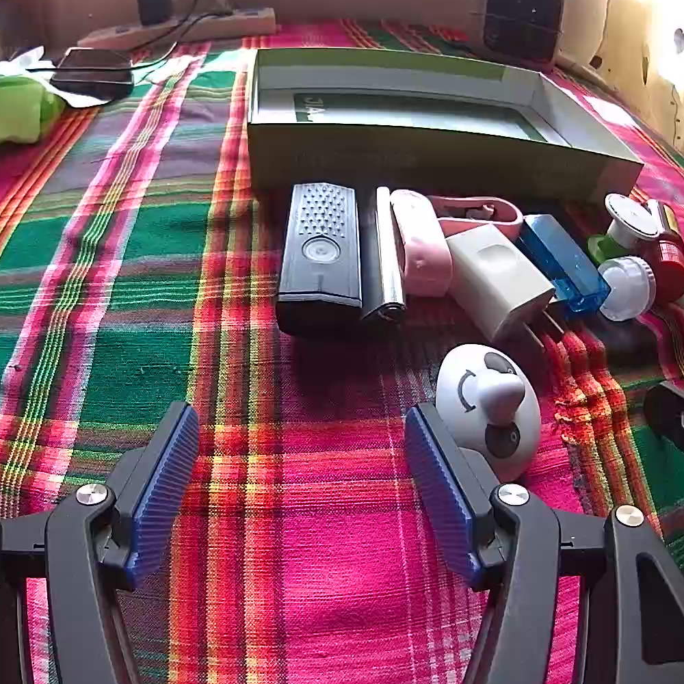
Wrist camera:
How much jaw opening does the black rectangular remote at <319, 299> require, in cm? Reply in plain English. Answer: It's about 2.6 cm across.
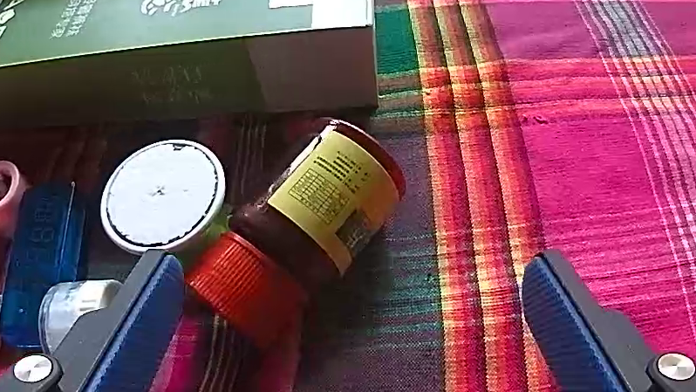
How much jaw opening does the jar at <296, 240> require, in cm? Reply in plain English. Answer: It's about 2.8 cm across.
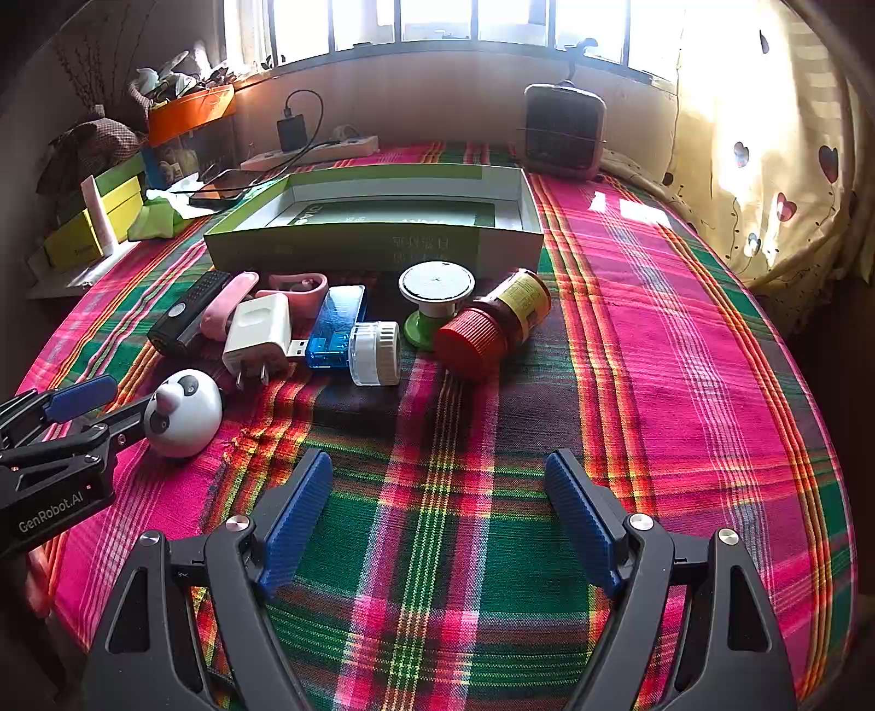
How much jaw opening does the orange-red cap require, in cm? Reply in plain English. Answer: It's about 2.8 cm across.
